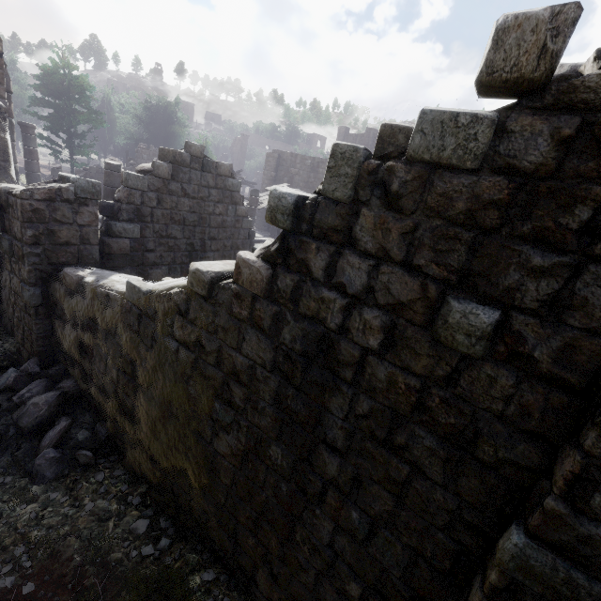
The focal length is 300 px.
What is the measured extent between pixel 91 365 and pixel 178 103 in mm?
48582

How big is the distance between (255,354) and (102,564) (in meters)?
4.07

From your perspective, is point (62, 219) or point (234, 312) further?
point (62, 219)

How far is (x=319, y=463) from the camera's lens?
333 centimetres

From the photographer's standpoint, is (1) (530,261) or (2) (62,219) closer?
(1) (530,261)

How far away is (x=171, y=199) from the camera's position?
8.52 metres

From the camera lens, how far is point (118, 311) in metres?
5.17

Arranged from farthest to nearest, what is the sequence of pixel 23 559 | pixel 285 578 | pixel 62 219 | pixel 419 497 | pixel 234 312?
pixel 62 219, pixel 23 559, pixel 285 578, pixel 234 312, pixel 419 497

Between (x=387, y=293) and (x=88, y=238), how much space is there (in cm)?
706

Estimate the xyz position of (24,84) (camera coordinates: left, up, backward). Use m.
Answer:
(40.93, 32.00, -44.62)

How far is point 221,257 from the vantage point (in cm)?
1091

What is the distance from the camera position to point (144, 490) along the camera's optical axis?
5484 millimetres

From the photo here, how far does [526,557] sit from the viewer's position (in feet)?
6.59

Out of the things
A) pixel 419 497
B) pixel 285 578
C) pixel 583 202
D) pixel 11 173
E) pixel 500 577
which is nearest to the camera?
pixel 583 202

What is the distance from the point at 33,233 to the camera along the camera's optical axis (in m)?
5.92

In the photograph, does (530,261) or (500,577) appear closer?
(530,261)

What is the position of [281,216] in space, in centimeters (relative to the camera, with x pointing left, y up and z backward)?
(19, 84, -300)

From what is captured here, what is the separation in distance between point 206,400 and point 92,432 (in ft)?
11.9

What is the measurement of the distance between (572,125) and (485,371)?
65.0 inches

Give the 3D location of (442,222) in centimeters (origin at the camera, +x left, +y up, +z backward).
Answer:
(-106, 59, -225)

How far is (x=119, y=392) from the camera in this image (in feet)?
17.8

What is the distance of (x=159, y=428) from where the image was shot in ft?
16.2

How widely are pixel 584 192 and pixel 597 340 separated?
2.99ft
